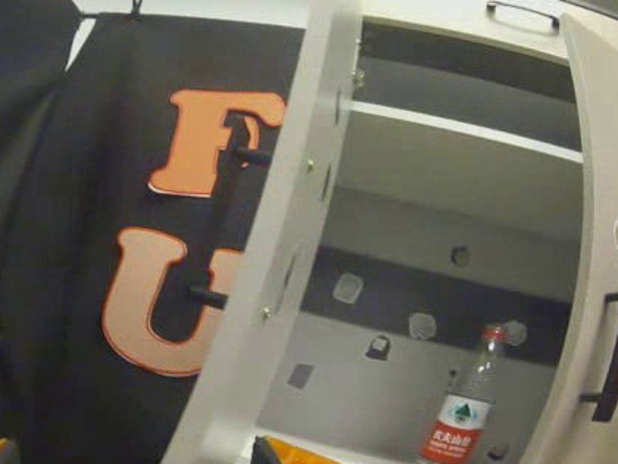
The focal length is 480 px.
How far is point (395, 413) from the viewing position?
2.257 ft

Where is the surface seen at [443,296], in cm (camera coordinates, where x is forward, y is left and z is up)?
(73.8, -22.4, -11.5)

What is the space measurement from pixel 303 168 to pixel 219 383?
0.134m

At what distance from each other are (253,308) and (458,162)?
0.469 meters

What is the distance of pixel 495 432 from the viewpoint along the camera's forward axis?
675 millimetres

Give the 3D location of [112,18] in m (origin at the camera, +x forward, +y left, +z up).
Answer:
(1.065, 0.485, 0.661)

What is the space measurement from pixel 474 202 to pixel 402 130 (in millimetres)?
232

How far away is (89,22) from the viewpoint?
1.082 metres

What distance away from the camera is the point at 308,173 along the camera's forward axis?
0.925 feet

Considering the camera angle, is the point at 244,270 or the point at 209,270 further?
the point at 209,270

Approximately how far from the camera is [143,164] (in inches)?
37.12

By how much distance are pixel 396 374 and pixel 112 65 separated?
3.264 ft

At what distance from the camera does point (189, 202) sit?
0.923 meters

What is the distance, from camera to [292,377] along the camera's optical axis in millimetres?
705

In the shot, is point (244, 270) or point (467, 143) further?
point (467, 143)

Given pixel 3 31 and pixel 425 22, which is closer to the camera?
pixel 425 22

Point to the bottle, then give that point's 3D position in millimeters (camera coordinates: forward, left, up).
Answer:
[461,405], at (504, -195, -223)

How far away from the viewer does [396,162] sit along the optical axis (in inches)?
25.83
